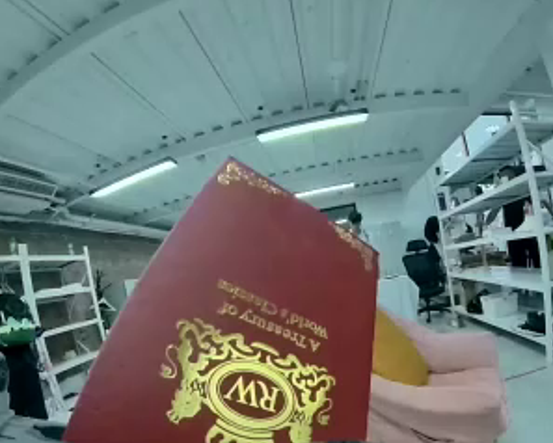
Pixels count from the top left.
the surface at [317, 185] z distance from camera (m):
5.46
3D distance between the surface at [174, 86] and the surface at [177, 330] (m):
3.03
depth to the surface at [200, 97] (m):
2.94
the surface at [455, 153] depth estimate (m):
6.30
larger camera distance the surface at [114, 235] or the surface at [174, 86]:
surface at [114, 235]
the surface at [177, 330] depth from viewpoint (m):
0.15
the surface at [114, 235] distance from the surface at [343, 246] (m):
5.95
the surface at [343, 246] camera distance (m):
0.24
